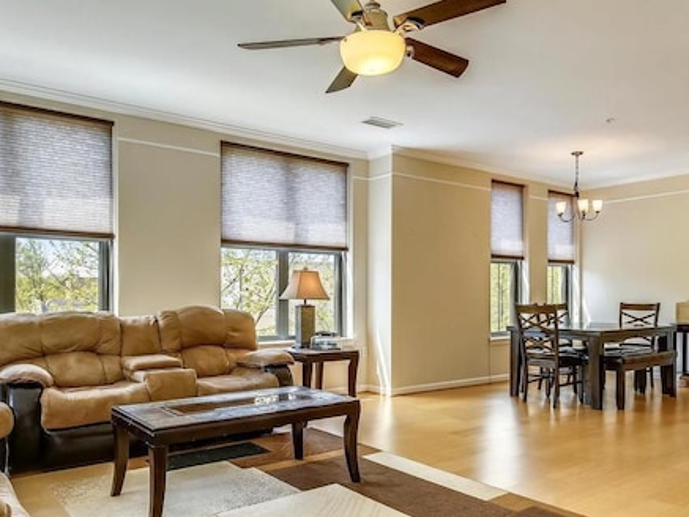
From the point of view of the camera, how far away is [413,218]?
662 cm

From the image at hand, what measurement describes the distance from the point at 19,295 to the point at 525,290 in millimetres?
6155

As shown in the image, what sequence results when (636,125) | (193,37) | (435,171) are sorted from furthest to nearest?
(435,171) > (636,125) > (193,37)

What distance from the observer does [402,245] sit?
6.50m

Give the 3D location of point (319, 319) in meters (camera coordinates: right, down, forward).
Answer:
(-0.29, 0.68, 6.37)

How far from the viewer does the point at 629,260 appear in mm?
8193

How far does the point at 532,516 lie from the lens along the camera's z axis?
2.97 metres

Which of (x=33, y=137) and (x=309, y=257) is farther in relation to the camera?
(x=309, y=257)

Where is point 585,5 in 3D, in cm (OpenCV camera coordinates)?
(134, -141, 326)

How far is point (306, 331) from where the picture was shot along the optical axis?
539 centimetres

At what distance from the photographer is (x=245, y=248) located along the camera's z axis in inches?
226

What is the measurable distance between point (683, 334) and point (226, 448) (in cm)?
605

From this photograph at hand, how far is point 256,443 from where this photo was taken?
4227 millimetres

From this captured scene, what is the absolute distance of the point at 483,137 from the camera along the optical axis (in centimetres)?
609

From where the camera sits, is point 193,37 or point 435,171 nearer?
point 193,37

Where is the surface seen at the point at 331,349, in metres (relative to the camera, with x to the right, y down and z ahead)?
(-0.12, 0.85, 5.31)

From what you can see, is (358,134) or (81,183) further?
(358,134)

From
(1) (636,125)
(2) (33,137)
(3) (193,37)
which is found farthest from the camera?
(1) (636,125)

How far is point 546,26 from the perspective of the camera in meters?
3.51

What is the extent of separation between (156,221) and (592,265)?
6.45m

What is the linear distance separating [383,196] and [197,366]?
9.76ft

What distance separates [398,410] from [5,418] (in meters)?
3.46

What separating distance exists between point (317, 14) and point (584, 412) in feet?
14.3
